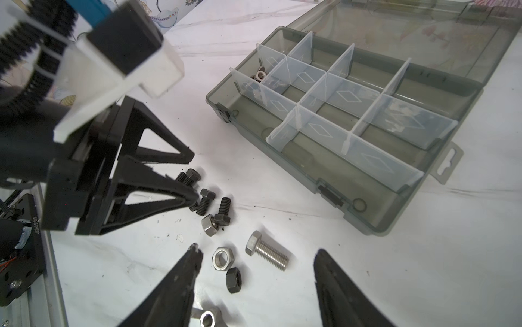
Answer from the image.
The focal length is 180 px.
Horizontally speaking, is the silver nut at (223, 254) right of the tool tip?
A: No
B: Yes
A
Left/right offset of the silver bolt at (256, 245) with respect to the end effector?
0.4 cm right.
how much do i slide the jaws over and up or down so they're lined up on the black hex nut at (232, 273)
A: 2.3 cm right, then 11.8 cm up
B: 2.3 cm left, then 11.8 cm down
C: 2.3 cm right, then 11.8 cm down
D: 2.3 cm left, then 11.8 cm up
B
What depth would a depth sensor at the camera report for the silver nut at (223, 254)?
A: 36.8 cm
B: 23.8 cm
C: 57.1 cm
B
